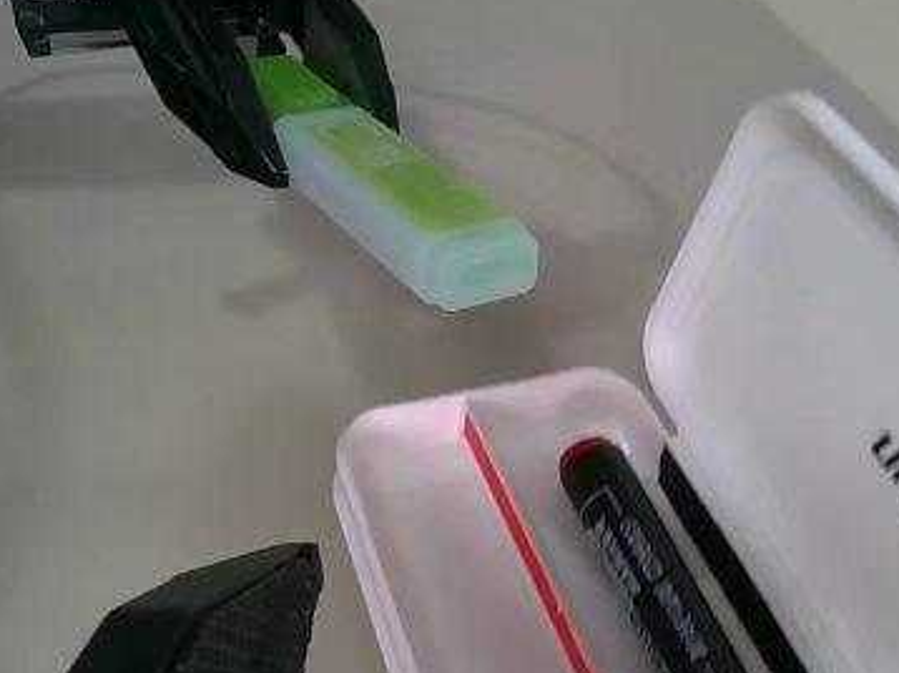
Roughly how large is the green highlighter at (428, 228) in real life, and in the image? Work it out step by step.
True span ≈ 8.3 cm
Opposite edges: (273, 117), (518, 293)
Span in the image = √((518 - 273)² + (293 - 117)²) = 302 px
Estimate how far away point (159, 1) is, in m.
0.26
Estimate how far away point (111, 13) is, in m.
0.28
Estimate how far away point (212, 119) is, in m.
0.27
